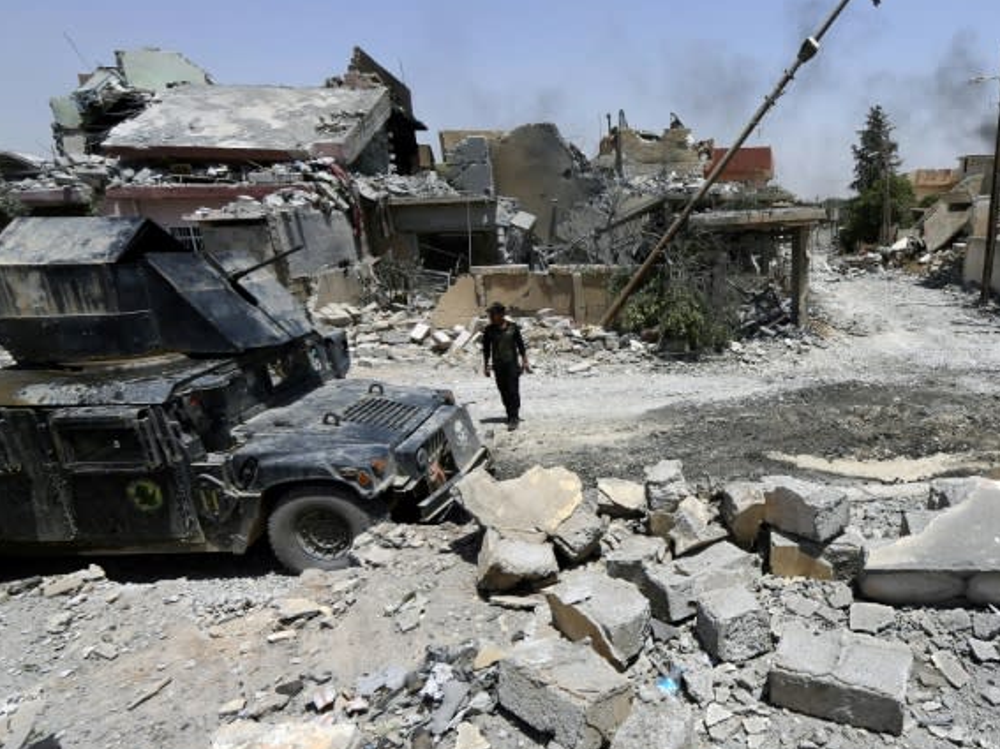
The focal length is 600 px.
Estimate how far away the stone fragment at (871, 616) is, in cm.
347.1
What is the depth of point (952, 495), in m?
4.211
